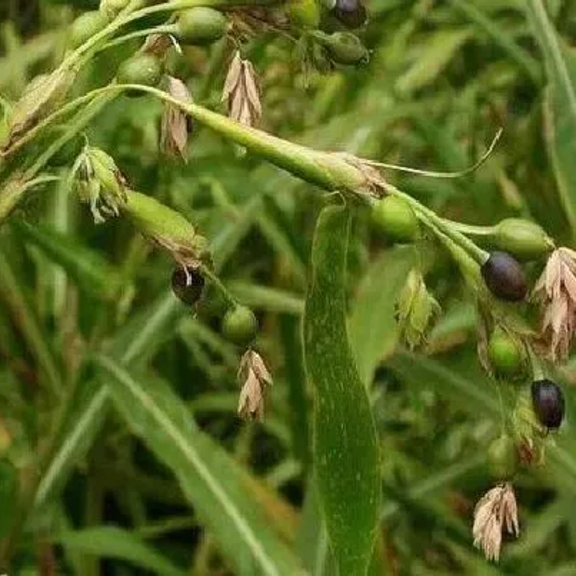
Prompt: the depth at the black seed @ 548,403? (Unit: cm)
Response: 42.4 cm

Prompt: does the green stem @ 443,226 sit further than 70 cm away from the lens
Response: No

Prompt: Can you tell how far the unripe green bead @ 522,239 is from the camera? (Unit: cm)
Response: 41.3 cm

Prompt: What is the true 3D distance from the green stem @ 443,226 to the black seed @ 548,403? (Unit: cm)
Response: 3.8 cm

